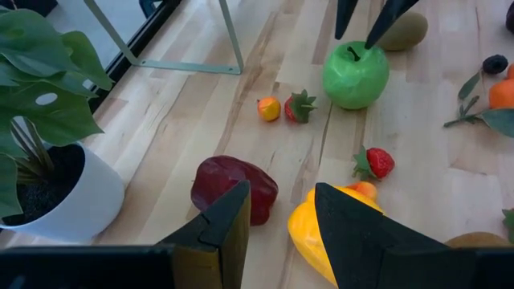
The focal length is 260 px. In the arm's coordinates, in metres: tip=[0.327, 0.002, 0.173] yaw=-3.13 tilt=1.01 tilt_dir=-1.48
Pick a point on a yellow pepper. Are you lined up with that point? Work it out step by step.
Yellow pepper: pixel (308, 230)
Where the gripper would land if lowered vertically: (291, 275)
Error right in the picture ~ 0.016 m
Error up in the picture ~ 0.019 m
Picture right, in the arm's axes = (cos(yaw), sin(yaw)) = (cos(-3.13), sin(-3.13)) = (-1.000, -0.012)
Picture up, in the arm's axes = (-sin(yaw), cos(yaw)) = (0.012, -1.000)
Move = error right * picture right + error up * picture up = 0.016 * (-1.000, -0.012) + 0.019 * (0.012, -1.000) = (-0.016, -0.019) m
Target = tip + move = (0.327, 0.002) + (-0.016, -0.019) = (0.311, -0.017) m
Length of the move = sqrt((-0.016)**2 + (-0.019)**2) = 0.025 m
Lined up (within 0.02 m)? 0.025 >= 0.02, so no
